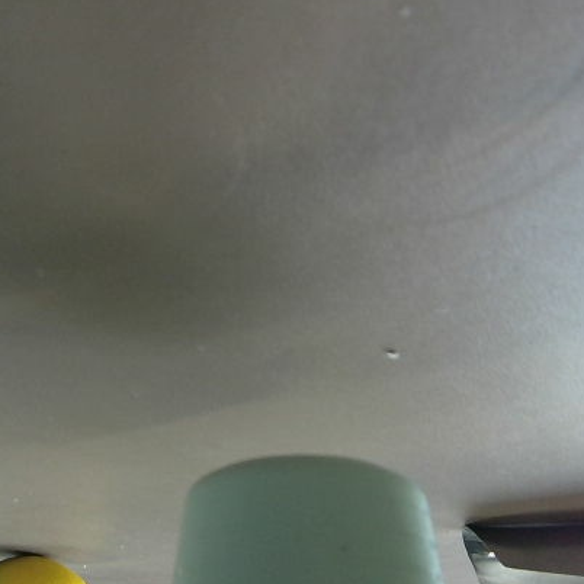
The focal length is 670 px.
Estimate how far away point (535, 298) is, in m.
0.153
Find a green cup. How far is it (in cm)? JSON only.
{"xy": [307, 551], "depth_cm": 11.5}
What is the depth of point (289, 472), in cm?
12.4
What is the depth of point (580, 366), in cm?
18.7
